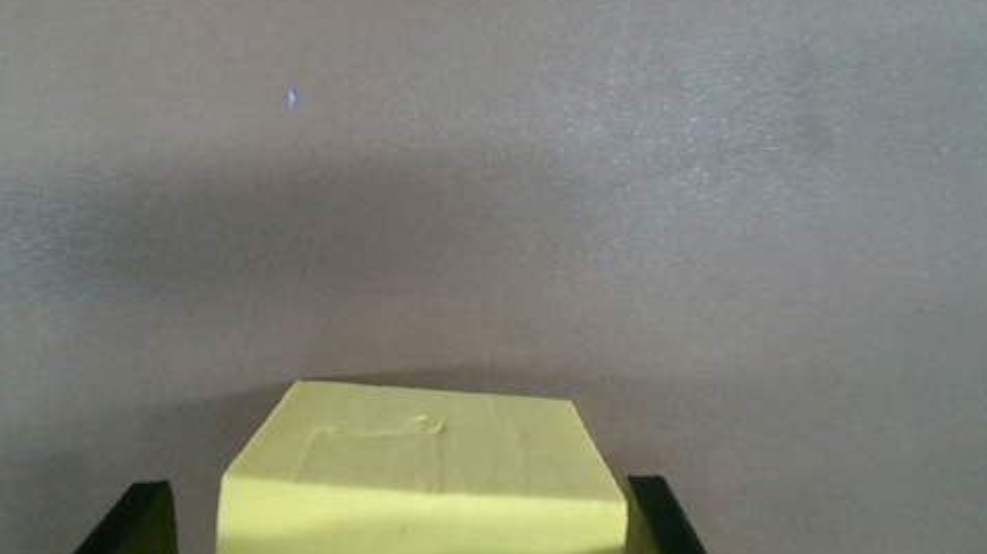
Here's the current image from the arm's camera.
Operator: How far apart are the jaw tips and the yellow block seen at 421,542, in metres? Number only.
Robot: 0.05
